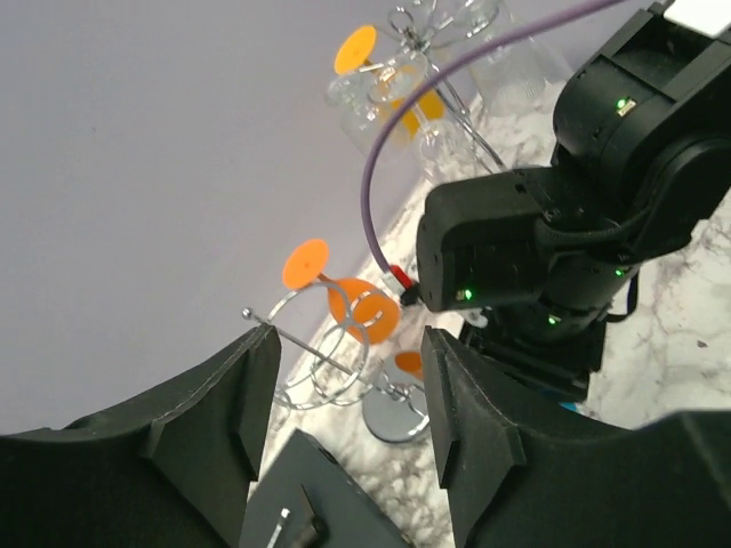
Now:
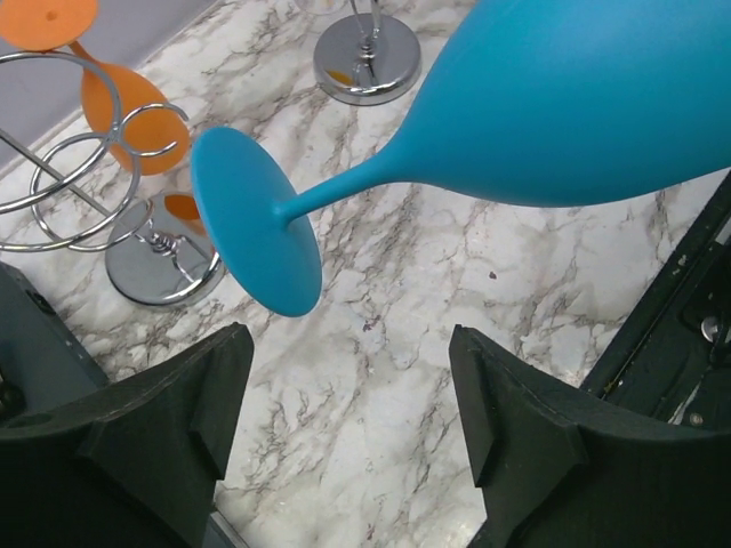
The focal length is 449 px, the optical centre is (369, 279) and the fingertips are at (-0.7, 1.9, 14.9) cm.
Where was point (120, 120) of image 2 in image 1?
[349, 309]
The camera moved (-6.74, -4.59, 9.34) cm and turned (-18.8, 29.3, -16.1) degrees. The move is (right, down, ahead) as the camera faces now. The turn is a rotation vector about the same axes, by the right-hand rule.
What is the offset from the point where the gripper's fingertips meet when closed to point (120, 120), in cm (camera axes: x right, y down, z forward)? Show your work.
In image 1: (349, 309)
Lens distortion: small, but the shift is too small to rely on once the turn is undone
Estimated depth ≈ 30.1 cm
Right of the camera ≈ -16.9 cm
Down from the camera ≈ -10.8 cm
Offset = (right, down, depth) − fingertips = (-16.9, -10.8, 30.1) − (-0.7, 1.9, 14.9) = (-16.2, -12.7, 15.2) cm
Between the fingers? no
